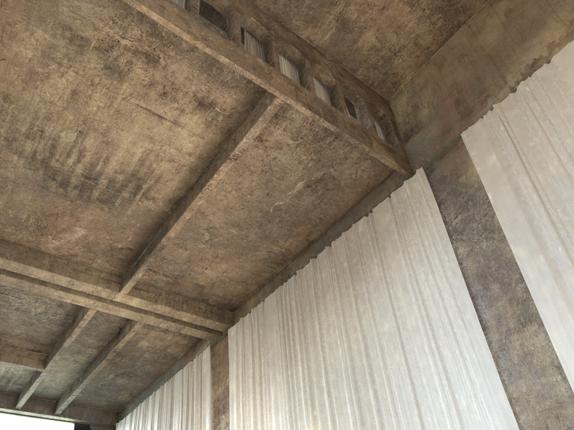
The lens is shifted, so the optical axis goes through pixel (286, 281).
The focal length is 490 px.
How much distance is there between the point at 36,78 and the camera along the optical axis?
8780 mm

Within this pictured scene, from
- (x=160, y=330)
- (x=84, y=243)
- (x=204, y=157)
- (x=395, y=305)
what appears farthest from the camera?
(x=160, y=330)

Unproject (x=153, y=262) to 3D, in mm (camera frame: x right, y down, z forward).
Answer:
(-3571, -501, 13212)

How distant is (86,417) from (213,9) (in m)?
16.5

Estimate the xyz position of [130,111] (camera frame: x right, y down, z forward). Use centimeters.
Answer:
(-300, -327, 947)

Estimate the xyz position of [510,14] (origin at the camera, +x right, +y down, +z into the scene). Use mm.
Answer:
(4473, -5346, 9864)

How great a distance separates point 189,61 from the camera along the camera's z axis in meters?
8.76

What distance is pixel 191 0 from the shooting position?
848cm

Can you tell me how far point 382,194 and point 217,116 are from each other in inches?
163

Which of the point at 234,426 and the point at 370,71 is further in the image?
the point at 234,426

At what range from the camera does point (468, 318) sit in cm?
829

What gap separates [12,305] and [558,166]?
14.1m

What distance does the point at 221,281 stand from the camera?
1417 cm

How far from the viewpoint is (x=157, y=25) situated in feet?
26.9

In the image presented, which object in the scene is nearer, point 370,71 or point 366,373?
point 366,373

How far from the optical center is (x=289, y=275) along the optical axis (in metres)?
13.5

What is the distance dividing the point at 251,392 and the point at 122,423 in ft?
31.3

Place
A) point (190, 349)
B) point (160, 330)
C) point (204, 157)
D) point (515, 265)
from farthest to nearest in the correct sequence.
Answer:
point (190, 349)
point (160, 330)
point (204, 157)
point (515, 265)

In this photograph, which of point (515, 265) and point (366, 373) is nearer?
point (515, 265)

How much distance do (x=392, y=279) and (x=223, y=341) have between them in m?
7.04

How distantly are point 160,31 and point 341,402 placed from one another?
7669 millimetres

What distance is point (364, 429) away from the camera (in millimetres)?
9383

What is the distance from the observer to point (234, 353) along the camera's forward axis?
14323 millimetres
